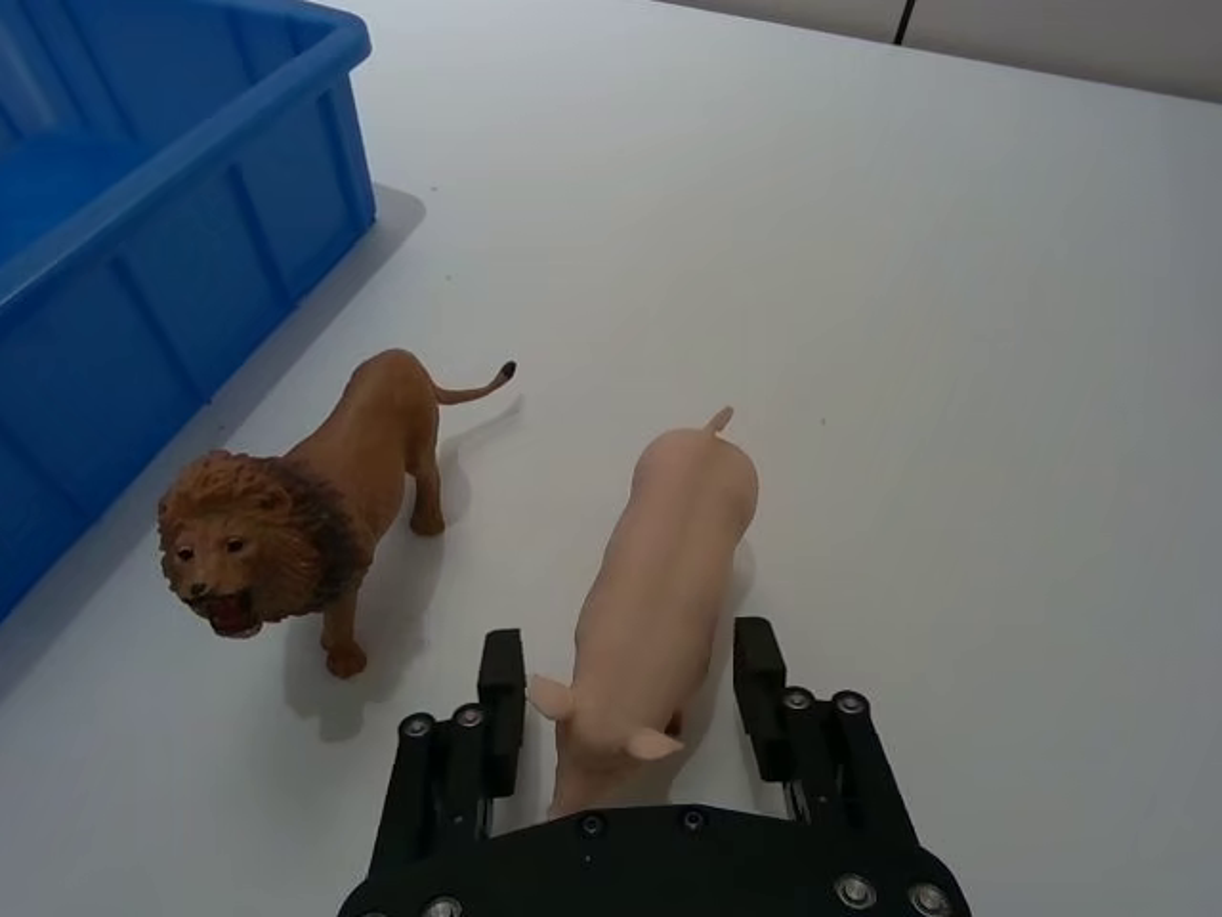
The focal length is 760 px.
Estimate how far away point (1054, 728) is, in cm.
17.7
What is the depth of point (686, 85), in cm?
36.7
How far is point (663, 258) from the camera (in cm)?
28.2
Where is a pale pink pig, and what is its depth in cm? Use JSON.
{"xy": [655, 602], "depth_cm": 16.2}
